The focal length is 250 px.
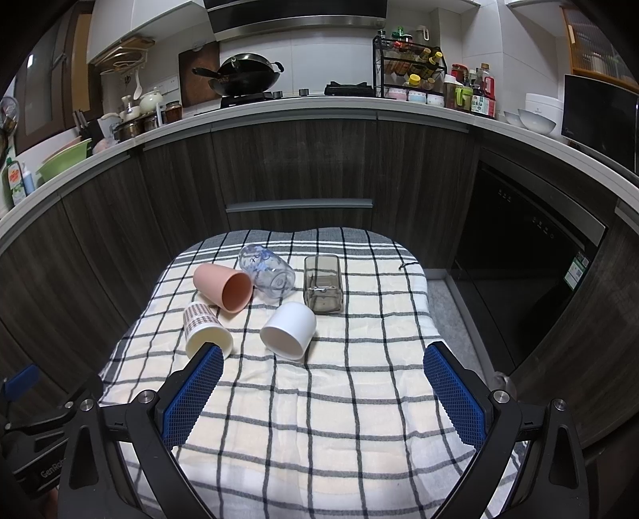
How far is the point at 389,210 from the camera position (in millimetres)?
917

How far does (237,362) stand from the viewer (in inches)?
13.06

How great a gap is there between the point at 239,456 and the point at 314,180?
844mm

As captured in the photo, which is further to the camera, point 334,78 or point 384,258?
point 334,78

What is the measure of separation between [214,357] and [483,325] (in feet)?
3.088

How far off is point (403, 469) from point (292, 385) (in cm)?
18.1

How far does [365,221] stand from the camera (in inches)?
37.46

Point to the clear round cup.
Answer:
[267, 273]

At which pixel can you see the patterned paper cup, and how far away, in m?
(205,329), 0.300 m

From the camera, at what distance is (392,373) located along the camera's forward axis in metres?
0.313

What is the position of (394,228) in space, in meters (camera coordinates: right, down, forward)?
(0.293, -0.190, 0.963)

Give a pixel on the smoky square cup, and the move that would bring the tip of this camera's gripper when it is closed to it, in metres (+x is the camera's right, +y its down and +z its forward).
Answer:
(323,288), offset (-0.001, -0.016, 0.249)

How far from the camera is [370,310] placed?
1.342 ft

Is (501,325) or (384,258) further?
(501,325)

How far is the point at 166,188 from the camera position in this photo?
2.769ft

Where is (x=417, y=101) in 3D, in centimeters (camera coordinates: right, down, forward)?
(42.1, -76.9, 82.9)

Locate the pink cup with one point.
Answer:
(225, 286)

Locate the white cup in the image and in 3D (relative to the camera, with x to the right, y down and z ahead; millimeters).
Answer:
(288, 329), at (-44, 70, 303)

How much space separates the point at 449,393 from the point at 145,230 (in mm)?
1167

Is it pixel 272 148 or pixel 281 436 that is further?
pixel 272 148

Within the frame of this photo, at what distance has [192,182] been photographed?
0.838 m

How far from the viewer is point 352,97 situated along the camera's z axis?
62.7cm
